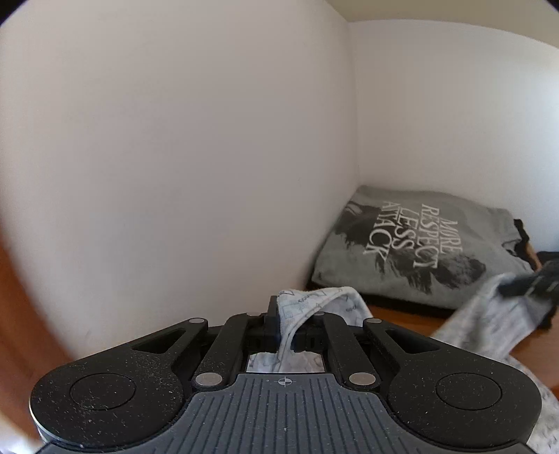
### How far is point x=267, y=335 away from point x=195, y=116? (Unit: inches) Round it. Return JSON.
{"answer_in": 6}

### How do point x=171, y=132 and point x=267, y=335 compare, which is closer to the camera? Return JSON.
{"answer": "point x=267, y=335"}

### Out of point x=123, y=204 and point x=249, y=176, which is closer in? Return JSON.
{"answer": "point x=123, y=204"}

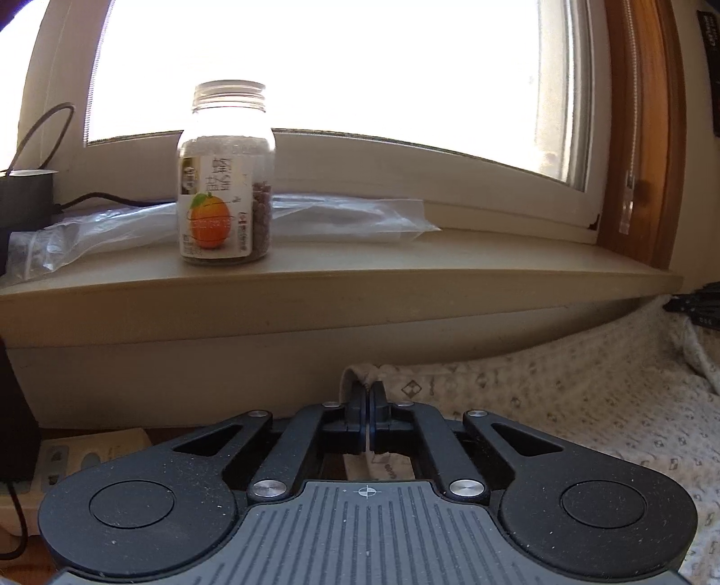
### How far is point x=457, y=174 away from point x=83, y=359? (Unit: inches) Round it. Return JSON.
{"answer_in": 13}

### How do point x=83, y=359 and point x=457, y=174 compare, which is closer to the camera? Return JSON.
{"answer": "point x=83, y=359"}

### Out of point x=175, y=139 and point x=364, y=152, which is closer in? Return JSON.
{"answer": "point x=175, y=139"}

